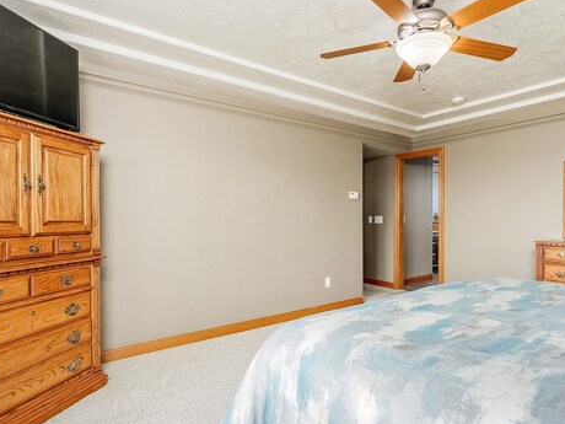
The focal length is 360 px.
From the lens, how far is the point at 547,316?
1.51 meters

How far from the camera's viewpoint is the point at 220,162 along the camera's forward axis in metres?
3.71

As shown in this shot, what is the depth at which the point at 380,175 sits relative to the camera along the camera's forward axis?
584 cm

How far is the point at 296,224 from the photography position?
422cm

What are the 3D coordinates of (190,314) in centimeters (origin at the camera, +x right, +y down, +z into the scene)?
(-85, 97, 349)

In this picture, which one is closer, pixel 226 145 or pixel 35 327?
pixel 35 327

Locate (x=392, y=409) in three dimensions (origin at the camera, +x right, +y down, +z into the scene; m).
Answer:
(0.32, 0.57, 0.98)

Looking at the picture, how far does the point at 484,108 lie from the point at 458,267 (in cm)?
211

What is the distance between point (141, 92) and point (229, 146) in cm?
90

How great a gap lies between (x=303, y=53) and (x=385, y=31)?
71cm

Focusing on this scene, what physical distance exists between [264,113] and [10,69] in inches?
85.9

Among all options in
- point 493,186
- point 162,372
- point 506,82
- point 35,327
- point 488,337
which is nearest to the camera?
point 488,337

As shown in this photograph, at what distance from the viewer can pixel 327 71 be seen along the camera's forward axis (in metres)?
3.30

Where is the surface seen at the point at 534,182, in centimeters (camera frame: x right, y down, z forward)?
(302, -35, 392)

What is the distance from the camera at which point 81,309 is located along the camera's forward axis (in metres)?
2.52

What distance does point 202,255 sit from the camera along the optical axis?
3582 mm

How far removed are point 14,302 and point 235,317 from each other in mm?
2003

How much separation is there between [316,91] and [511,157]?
2.61 metres

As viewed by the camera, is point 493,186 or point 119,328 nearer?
point 119,328

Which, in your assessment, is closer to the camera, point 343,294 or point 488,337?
point 488,337

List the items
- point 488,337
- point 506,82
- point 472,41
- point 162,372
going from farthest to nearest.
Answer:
point 506,82 > point 162,372 > point 472,41 > point 488,337

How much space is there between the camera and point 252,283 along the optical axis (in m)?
3.87

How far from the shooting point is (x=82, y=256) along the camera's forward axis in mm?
2514
